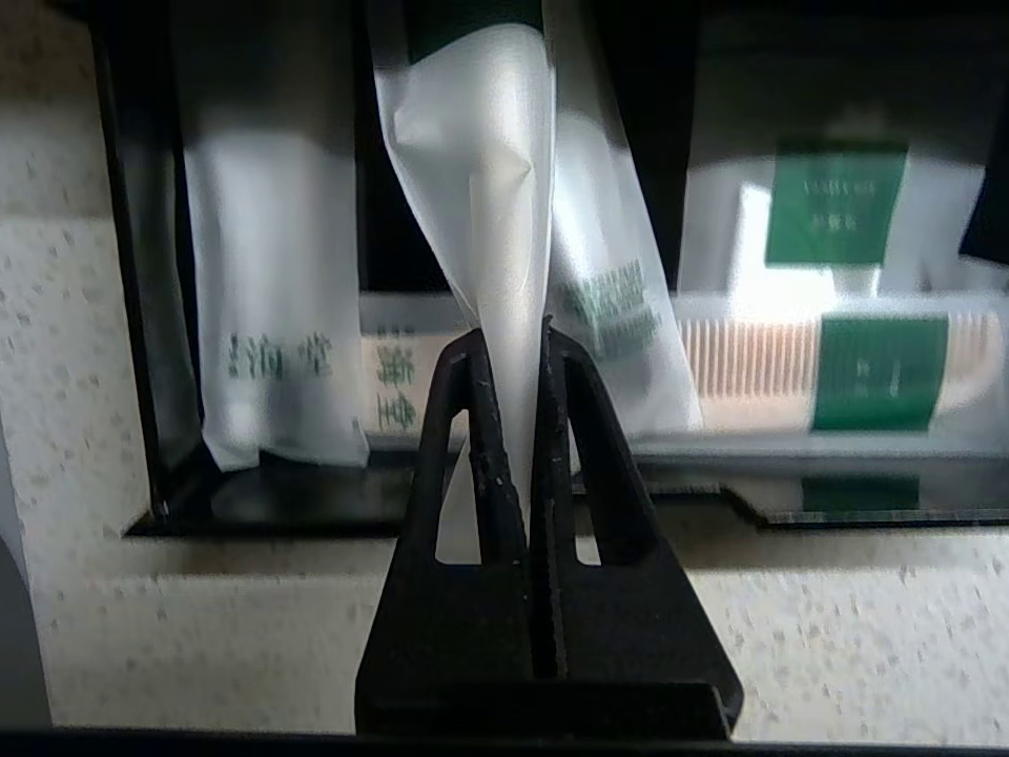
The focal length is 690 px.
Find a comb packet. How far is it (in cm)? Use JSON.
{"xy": [843, 362], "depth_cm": 15.7}
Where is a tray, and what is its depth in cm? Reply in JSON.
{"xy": [385, 494], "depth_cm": 14.9}
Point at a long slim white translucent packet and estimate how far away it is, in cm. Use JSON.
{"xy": [480, 179], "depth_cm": 11.6}
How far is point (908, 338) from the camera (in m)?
0.155
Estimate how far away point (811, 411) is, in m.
0.161
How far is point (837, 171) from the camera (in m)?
0.151
